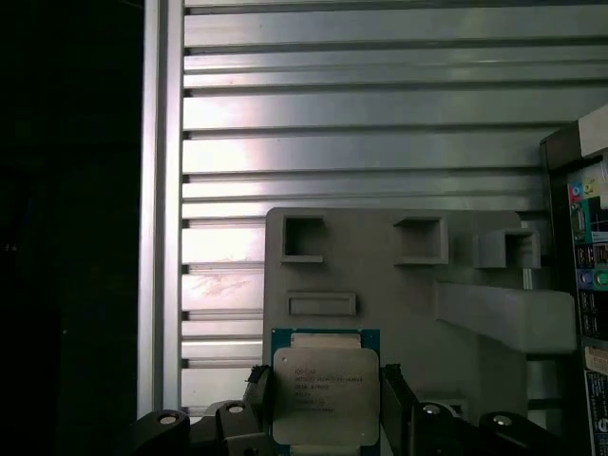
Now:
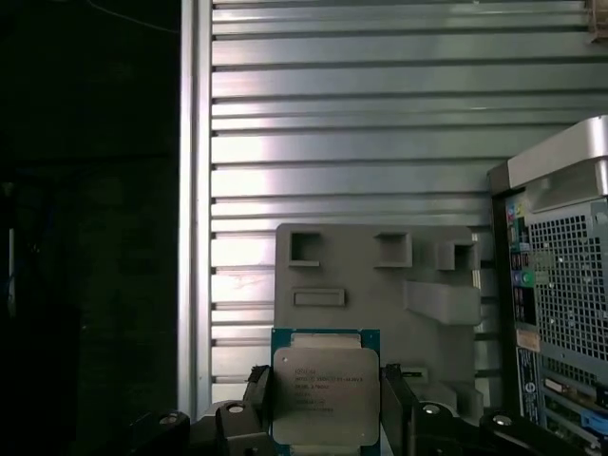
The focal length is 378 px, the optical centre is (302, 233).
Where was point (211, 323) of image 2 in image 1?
[181, 337]
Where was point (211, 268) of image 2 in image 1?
[182, 265]
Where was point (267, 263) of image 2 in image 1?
[254, 260]
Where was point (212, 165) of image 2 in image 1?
[184, 133]
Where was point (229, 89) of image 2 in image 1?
[206, 36]
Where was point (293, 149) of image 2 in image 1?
[287, 112]
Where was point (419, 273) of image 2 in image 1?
[452, 273]
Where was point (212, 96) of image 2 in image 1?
[184, 45]
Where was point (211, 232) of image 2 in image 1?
[182, 218]
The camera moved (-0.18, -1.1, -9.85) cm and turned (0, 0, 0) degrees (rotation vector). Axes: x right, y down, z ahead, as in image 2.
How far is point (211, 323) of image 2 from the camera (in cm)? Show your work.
Match in image 1: (181, 337)
Lens distortion: small
With the camera's turn undone = (181, 337) rotated by (0, 0, 0) degrees = (181, 337)
Parallax in x = 181 − 211 = -30 px
Pixels from centre = 181 − 302 = -121 px
Depth = (focal length × move right − pixels from centre × move ahead) / parallax = (378 × (-0.18) − (-121) × (-9.85)) / (-30) = (-68.04 − 1191.85) / (-30) = -1259.89 / (-30) = 42.0 cm
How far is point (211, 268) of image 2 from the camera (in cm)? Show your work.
Match in image 1: (182, 265)
Lens distortion: small
With the camera's turn undone = (182, 265) rotated by (0, 0, 0) degrees = (182, 265)
Parallax in x = 182 − 211 = -29 px
Pixels from centre = 182 − 302 = -120 px
Depth = (focal length × move right − pixels from centre × move ahead) / parallax = (378 × (-0.18) − (-120) × (-9.85)) / (-29) = (-68.04 − 1182) / (-29) = -1250.04 / (-29) = 43.1 cm
